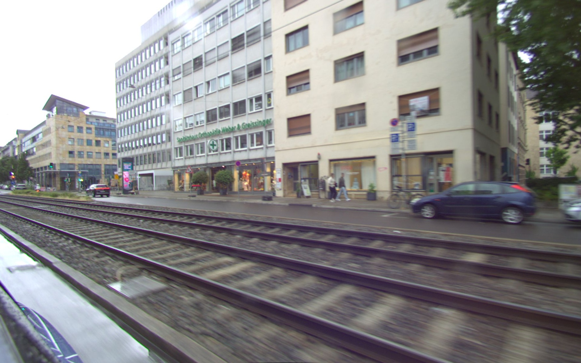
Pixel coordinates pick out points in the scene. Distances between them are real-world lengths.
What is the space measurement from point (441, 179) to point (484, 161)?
416 centimetres

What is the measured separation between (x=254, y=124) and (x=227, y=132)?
4.29 meters

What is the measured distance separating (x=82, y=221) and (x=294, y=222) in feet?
29.1

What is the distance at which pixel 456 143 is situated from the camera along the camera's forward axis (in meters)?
16.1

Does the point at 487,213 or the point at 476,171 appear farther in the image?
the point at 476,171

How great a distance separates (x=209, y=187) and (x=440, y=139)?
23662mm

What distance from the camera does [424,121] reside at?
17.1m

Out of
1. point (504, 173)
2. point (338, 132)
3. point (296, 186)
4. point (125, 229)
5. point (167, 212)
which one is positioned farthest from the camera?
point (504, 173)

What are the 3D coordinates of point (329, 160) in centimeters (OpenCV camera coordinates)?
(307, -138, 2127)

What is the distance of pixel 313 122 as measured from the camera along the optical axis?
72.1 ft

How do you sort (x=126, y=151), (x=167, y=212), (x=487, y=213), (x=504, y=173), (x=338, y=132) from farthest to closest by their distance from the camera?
1. (x=126, y=151)
2. (x=504, y=173)
3. (x=338, y=132)
4. (x=167, y=212)
5. (x=487, y=213)

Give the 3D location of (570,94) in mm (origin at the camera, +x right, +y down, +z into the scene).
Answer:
(13288, -3887, 14081)

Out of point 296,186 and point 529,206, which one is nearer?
point 529,206

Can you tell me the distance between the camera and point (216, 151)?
3187cm

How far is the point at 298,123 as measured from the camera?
2309 centimetres

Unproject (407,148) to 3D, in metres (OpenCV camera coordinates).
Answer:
(7.14, -1.81, 17.70)

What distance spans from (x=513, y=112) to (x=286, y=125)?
1134 inches

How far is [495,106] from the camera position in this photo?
23406mm

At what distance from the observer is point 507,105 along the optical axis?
99.1ft

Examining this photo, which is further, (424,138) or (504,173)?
(504,173)

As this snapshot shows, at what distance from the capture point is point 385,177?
18.6 m

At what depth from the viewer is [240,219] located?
38.9 feet

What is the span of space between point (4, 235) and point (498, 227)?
51.8 feet
